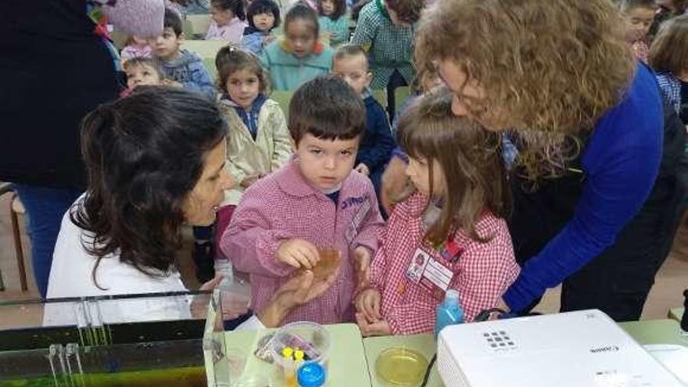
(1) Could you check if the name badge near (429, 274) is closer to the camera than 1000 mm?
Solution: no
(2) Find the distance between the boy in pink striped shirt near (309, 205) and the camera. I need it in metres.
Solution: Close to 1.892 m.
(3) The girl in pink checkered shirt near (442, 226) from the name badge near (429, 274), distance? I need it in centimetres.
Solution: Roughly 11.2 cm.
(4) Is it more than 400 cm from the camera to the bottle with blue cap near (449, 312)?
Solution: no
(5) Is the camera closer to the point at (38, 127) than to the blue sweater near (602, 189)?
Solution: no
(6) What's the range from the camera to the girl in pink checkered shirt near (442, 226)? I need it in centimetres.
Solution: Roughly 169.8 cm from the viewpoint.
